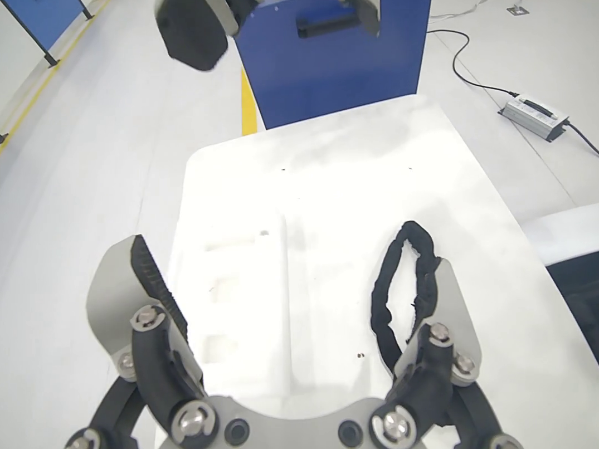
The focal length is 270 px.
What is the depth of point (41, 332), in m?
1.211
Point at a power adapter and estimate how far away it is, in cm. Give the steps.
Pixel: (545, 121)
Edges: (508, 102), (564, 131)
Span in the image = sqrt((564 - 508)^2 + (131 - 102)^2) = 63 px
Physical span: about 28.6 cm
Depth = focal length * physical span / span in the image = 270 * 28.6 / 63 = 122.6 cm
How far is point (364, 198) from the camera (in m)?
0.496
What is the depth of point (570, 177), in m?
1.067
